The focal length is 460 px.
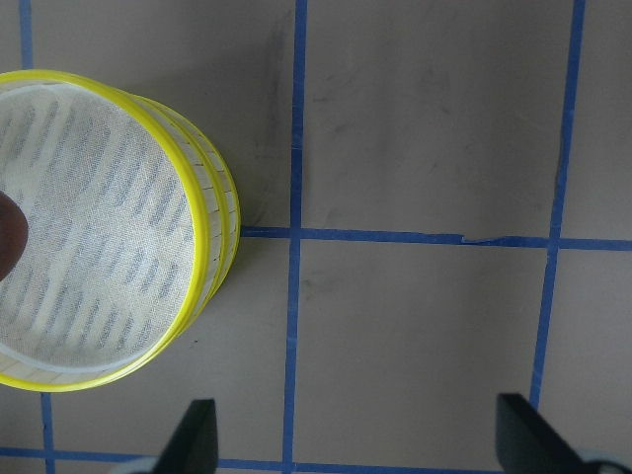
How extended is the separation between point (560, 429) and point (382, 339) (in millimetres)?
200

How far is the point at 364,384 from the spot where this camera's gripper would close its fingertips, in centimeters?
30.0

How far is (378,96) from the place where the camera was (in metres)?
0.401

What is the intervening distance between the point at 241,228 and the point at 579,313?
1.074 feet

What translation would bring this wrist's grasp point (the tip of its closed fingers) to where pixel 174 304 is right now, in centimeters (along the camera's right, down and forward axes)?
(-12.1, -0.7, 18.1)

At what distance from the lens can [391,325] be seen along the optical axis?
0.435m

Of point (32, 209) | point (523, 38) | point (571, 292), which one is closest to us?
point (32, 209)

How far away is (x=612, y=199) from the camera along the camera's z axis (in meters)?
0.412

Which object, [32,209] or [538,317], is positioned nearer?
[32,209]

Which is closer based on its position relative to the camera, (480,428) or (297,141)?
(297,141)

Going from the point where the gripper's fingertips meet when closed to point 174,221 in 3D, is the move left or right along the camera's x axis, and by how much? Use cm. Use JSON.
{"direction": "left", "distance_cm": 11.9}

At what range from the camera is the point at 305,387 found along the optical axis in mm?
448

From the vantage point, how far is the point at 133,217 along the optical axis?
0.336 metres

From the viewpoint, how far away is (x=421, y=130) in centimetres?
40.6

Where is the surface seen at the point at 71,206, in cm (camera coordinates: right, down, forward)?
(-18.5, -2.0, 33.6)

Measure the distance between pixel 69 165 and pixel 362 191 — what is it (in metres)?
0.236

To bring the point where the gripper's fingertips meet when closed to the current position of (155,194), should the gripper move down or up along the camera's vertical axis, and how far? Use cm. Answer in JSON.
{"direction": "up", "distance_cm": 8.9}

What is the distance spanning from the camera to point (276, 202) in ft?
1.374

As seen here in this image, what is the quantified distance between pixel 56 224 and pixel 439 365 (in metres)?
0.354

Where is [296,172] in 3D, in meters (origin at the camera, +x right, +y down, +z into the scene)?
(-0.023, -0.056, 0.414)

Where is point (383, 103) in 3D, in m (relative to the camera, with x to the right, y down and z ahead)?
(0.054, -0.115, 0.402)

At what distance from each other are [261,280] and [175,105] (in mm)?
177

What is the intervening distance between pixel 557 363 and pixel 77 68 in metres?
0.521

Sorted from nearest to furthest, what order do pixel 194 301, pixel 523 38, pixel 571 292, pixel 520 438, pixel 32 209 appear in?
pixel 520 438, pixel 194 301, pixel 32 209, pixel 523 38, pixel 571 292

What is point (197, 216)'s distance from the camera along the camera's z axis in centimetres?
30.2

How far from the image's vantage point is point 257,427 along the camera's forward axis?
0.455m

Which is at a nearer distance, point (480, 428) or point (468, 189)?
point (468, 189)
